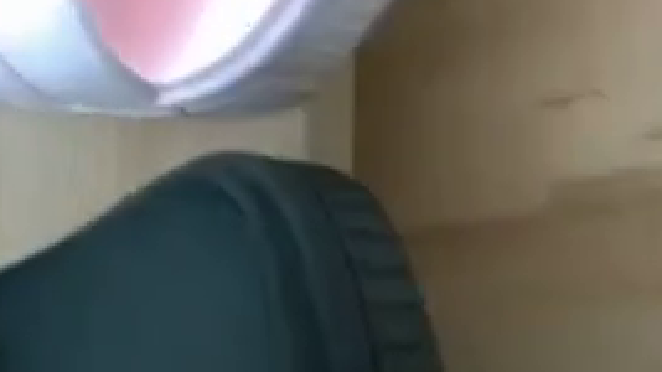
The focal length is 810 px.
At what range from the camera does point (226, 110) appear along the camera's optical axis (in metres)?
0.14

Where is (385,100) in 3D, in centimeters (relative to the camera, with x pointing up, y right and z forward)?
(1.9, 1.3, 18.8)

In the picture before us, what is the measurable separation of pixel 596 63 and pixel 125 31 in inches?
3.32

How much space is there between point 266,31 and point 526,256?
0.239 feet

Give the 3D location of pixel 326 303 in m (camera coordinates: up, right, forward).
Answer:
(-0.018, -0.001, 0.123)

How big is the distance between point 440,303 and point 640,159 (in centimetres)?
5.4

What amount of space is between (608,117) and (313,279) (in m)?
0.07

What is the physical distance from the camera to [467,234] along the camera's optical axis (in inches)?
6.74

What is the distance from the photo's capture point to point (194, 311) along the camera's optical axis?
14.3cm

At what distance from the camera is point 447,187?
175 mm

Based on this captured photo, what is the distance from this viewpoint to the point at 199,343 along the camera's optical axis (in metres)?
0.14

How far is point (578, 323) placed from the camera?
0.498 feet

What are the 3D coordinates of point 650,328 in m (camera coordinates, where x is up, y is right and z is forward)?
(-0.026, 0.058, 0.141)

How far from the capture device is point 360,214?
0.13 metres

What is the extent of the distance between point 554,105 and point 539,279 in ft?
0.11

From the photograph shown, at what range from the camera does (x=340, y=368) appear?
4.70 inches

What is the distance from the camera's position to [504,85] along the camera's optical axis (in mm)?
166
